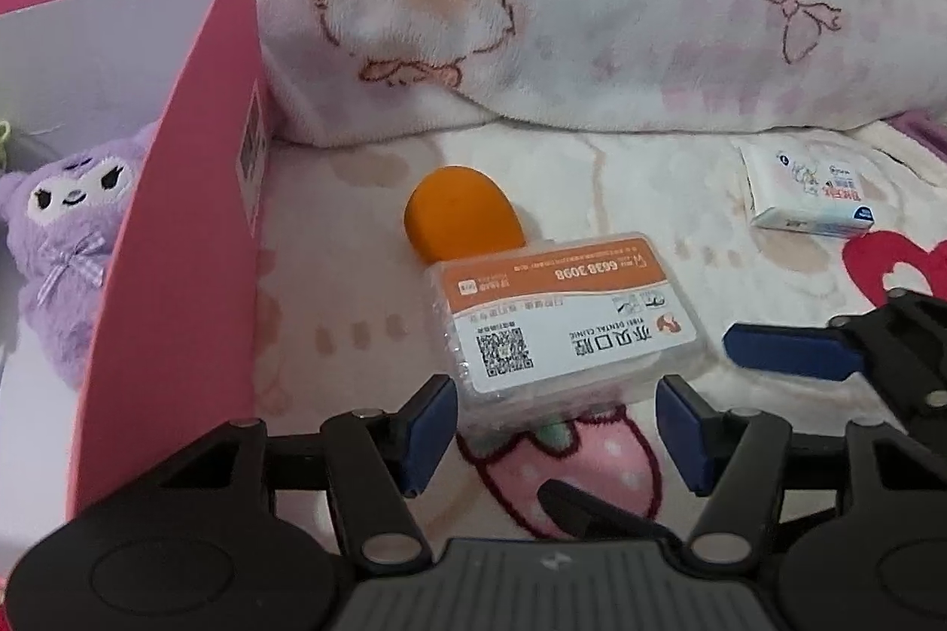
How far do you reckon the pink box at column 125, row 57 is from the purple plush at column 75, row 199 in millimeters?
=> I get 64 millimetres.
How far away from the viewer does the pink box at column 125, row 57 sit in millimeters?
=> It's roughly 172 millimetres from the lens.
I'm curious how wide the orange ball at column 455, row 216 is. Report lengths in millimeters.
=> 40 millimetres wide.
